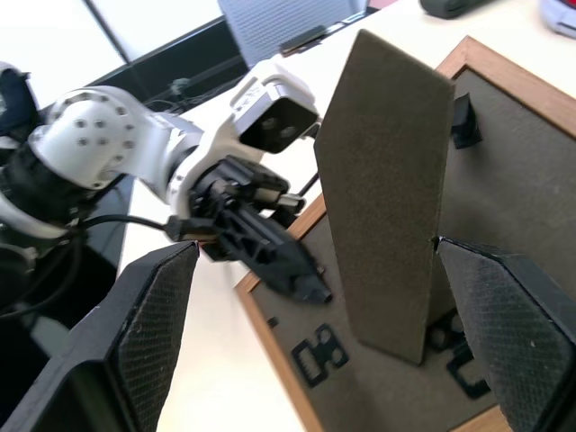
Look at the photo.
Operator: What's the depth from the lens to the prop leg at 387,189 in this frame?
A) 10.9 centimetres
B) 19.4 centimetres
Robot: A) 10.9 centimetres
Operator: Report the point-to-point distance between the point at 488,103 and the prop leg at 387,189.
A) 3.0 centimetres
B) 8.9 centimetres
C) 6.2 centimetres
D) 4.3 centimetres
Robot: C) 6.2 centimetres
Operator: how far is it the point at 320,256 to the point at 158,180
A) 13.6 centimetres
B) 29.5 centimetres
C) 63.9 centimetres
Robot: A) 13.6 centimetres
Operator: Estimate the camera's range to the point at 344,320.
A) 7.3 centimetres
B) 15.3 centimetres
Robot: B) 15.3 centimetres
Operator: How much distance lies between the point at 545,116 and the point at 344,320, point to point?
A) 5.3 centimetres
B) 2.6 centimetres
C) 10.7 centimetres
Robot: C) 10.7 centimetres
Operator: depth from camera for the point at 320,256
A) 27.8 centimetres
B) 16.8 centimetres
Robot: B) 16.8 centimetres
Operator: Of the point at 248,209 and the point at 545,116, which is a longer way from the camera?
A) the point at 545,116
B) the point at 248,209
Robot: B) the point at 248,209
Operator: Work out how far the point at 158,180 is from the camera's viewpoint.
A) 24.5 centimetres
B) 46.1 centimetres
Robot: A) 24.5 centimetres
